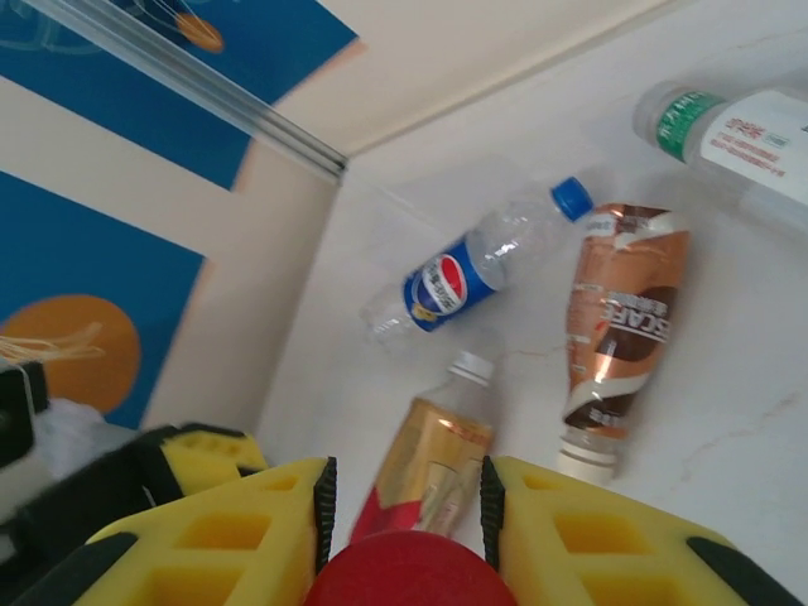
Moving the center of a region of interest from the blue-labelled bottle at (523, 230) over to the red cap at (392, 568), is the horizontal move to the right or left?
Left

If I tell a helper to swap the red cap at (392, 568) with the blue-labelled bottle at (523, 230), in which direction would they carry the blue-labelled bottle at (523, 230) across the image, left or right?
Left

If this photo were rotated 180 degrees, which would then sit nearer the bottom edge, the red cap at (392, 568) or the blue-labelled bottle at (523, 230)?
The blue-labelled bottle

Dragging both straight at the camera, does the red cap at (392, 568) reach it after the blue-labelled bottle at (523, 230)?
No

